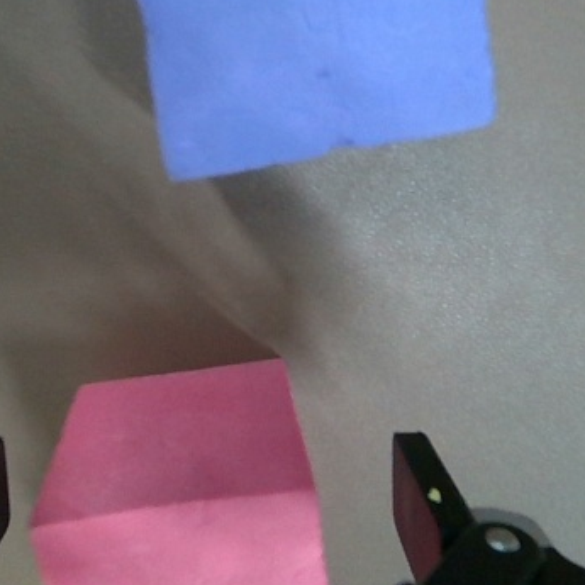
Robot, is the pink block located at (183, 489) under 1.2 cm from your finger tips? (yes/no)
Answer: no
